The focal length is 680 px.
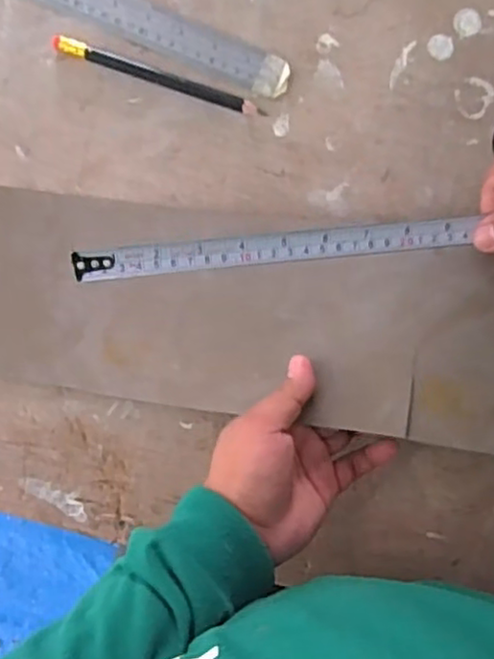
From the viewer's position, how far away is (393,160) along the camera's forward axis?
0.491m

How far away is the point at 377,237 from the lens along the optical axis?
1.376ft

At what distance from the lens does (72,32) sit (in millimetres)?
499

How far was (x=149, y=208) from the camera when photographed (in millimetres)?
496

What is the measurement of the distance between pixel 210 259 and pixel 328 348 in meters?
0.099

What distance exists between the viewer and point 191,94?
0.497 meters

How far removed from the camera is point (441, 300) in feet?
1.443

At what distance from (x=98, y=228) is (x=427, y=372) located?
0.829ft

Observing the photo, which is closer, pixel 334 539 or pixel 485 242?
pixel 485 242

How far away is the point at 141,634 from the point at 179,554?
0.046m

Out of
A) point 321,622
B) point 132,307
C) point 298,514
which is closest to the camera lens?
point 321,622

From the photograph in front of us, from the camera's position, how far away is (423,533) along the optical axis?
0.496 metres

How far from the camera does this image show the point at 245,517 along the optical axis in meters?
0.390

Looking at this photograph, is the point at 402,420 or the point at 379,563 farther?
the point at 379,563

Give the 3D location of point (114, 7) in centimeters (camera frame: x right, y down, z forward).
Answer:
(-9.3, -22.3, 49.8)

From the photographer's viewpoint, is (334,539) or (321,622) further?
(334,539)

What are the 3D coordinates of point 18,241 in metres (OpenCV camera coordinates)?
(-0.166, -0.062, 0.498)

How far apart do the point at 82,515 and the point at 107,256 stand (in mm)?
217

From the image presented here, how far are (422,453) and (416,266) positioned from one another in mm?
137

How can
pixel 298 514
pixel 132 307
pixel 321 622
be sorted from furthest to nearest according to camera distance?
1. pixel 132 307
2. pixel 298 514
3. pixel 321 622

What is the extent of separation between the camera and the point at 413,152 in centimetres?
49.0

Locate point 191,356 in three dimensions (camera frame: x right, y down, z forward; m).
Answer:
(-0.039, 0.020, 0.469)

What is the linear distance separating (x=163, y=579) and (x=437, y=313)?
0.774 feet
